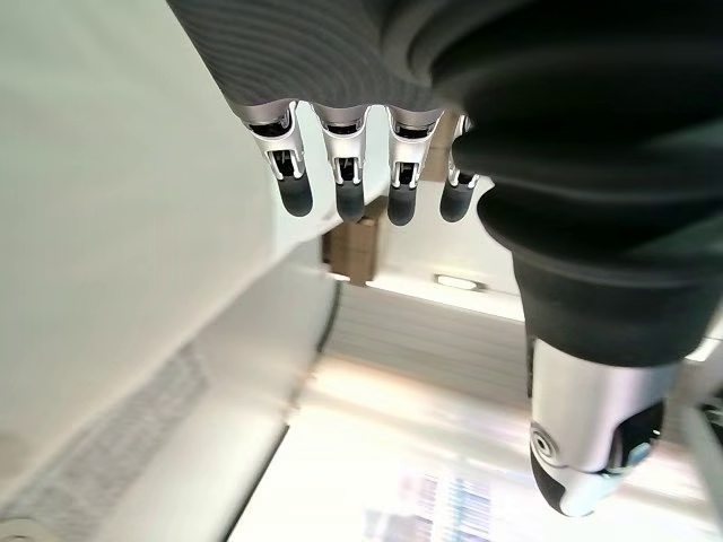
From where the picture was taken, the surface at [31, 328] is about 33cm away.
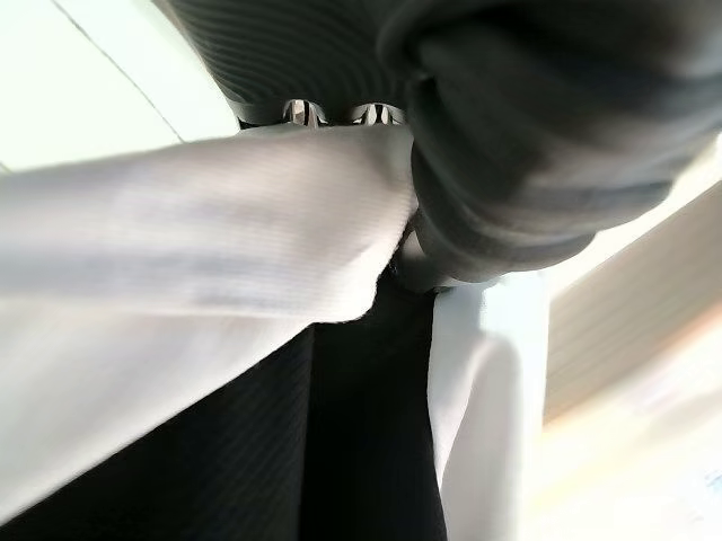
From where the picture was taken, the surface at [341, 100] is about 7cm away.
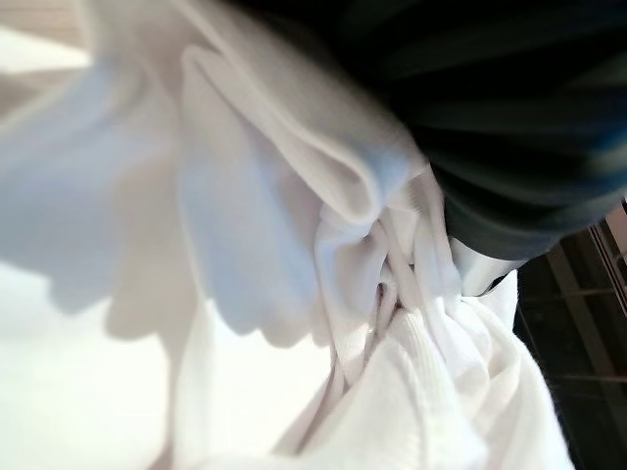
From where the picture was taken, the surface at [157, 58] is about 7cm away.
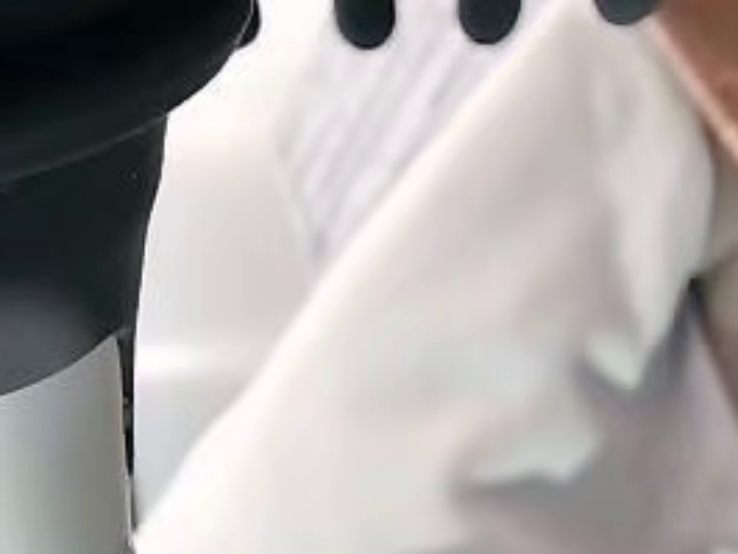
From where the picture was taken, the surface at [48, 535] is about 7cm away.
